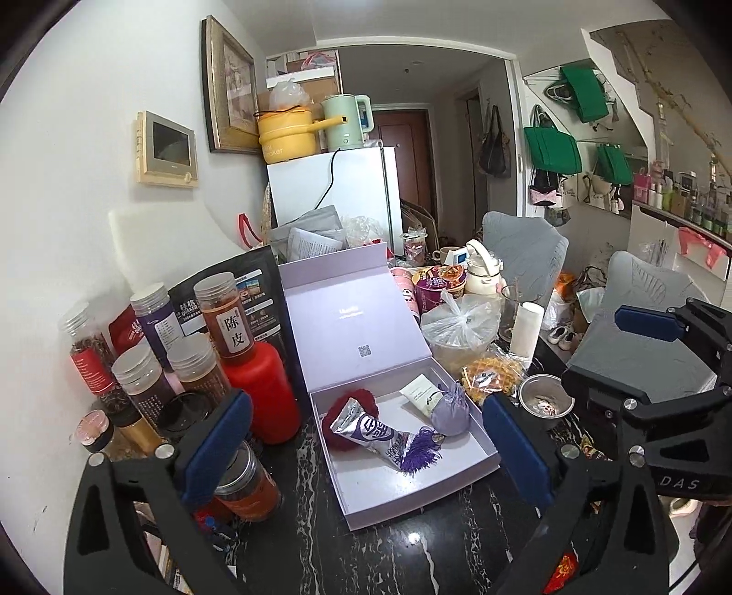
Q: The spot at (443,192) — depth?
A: roughly 3496 mm
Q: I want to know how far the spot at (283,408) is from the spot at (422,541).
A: roughly 274 mm
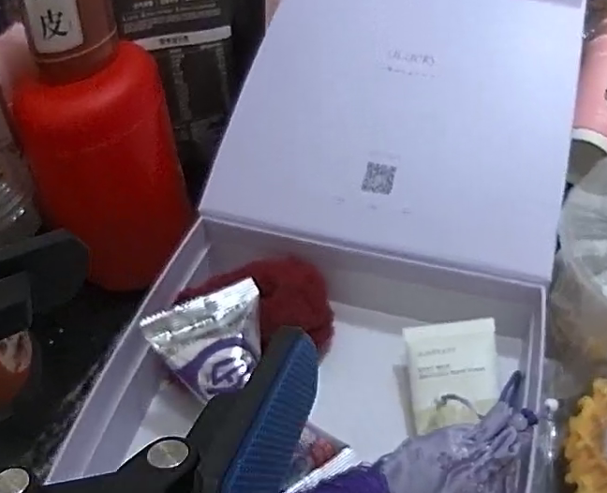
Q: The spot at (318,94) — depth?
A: roughly 372 mm
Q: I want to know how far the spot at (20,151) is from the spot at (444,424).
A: roughly 291 mm
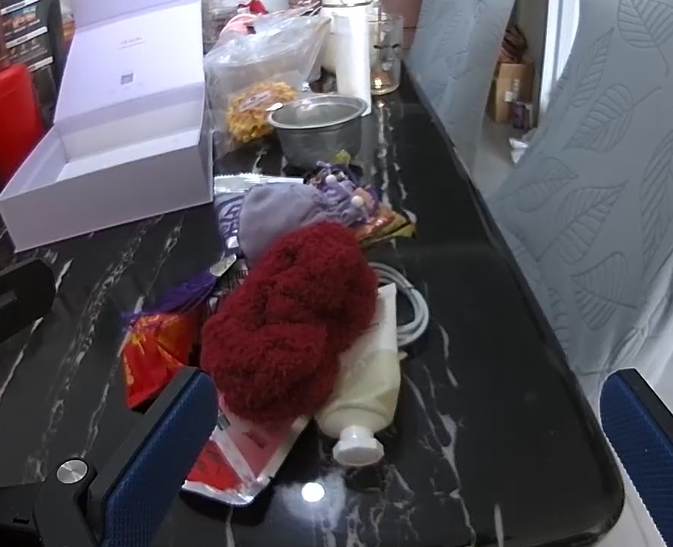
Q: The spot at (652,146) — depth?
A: roughly 422 mm
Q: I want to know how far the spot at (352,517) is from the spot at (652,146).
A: roughly 488 mm
